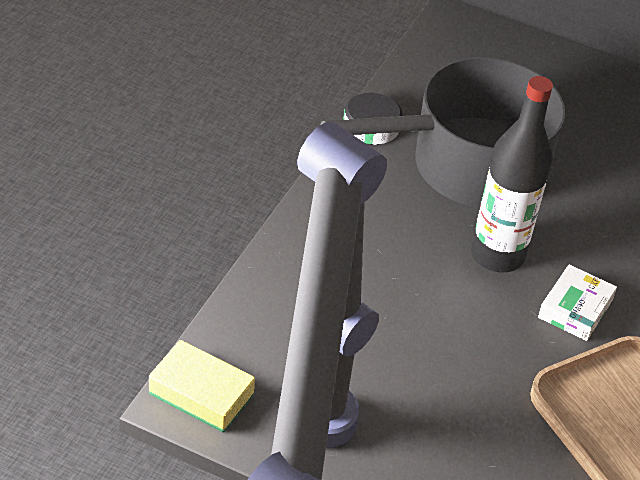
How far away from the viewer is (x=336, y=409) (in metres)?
1.79

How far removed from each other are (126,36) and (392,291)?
169.2 centimetres

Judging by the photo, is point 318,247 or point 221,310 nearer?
point 318,247

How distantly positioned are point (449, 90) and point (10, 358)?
1072 mm

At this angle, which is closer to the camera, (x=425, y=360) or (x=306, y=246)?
(x=306, y=246)

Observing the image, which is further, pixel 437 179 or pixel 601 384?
pixel 437 179

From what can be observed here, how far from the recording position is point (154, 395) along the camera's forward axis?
6.041ft

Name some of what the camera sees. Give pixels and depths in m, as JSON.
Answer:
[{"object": "pot", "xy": [470, 114], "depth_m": 2.258}, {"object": "box", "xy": [577, 302], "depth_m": 1.982}]

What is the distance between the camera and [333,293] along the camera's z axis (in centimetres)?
139.7

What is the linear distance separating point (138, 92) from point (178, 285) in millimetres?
592

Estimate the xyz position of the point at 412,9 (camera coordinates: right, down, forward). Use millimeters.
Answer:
(226, -564, 3684)

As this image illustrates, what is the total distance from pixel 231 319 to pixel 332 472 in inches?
10.46

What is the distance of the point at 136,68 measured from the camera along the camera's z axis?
343.3 centimetres

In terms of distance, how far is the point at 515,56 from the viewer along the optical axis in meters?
2.38

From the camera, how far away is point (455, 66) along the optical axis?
2.18 meters

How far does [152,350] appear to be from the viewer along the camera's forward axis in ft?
9.37

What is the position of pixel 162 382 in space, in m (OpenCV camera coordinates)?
(-0.190, 0.172, 1.818)

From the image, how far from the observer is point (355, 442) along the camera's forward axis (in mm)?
1824
